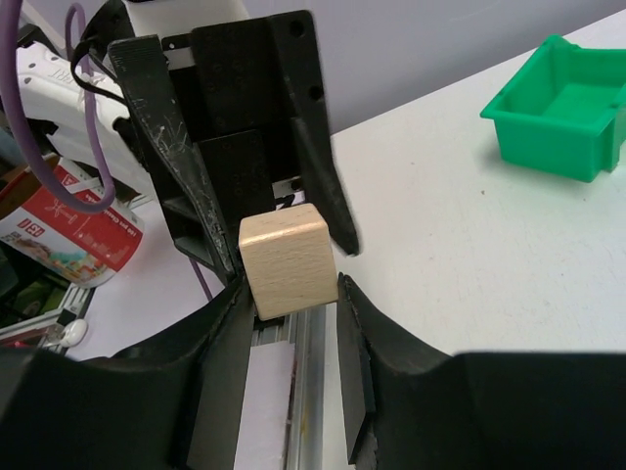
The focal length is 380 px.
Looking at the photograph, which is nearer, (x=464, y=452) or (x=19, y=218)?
(x=464, y=452)

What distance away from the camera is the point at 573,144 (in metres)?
0.367

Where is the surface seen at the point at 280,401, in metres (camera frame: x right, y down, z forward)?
(-0.036, 0.174, 0.414)

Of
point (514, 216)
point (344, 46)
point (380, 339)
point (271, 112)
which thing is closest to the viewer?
point (380, 339)

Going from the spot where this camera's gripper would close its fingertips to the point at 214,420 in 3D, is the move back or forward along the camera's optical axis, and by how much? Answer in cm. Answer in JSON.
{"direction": "back", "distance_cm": 6.7}

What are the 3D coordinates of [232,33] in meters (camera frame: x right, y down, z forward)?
(-0.039, -0.100, 0.183)

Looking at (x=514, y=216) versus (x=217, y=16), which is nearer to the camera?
(x=217, y=16)

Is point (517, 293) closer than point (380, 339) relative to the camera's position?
No

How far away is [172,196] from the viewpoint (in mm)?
196

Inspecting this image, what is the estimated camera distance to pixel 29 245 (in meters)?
0.683

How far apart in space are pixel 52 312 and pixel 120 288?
0.156 meters

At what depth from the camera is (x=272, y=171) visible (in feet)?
0.719

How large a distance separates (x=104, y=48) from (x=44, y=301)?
2817mm

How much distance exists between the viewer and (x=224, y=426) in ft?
0.297

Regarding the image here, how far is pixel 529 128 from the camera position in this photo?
0.390 metres

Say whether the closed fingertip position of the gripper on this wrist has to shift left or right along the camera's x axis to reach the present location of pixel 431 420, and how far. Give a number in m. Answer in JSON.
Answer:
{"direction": "right", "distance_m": 0.020}

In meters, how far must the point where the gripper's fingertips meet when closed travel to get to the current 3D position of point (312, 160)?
0.057

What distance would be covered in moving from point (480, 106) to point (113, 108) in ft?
1.547

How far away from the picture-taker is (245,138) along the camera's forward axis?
0.202 meters

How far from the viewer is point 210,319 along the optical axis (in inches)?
3.79

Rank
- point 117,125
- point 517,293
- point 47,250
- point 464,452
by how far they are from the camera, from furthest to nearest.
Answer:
1. point 47,250
2. point 517,293
3. point 117,125
4. point 464,452

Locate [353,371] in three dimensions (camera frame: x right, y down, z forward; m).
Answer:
(0.009, 0.030, 0.088)

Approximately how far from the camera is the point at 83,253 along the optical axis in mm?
727

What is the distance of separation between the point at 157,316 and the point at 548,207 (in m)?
0.570

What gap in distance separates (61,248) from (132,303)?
0.175 m

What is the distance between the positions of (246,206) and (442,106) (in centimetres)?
48.1

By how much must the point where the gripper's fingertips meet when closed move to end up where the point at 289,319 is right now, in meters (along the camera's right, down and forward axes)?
(-0.024, 0.082, 0.333)
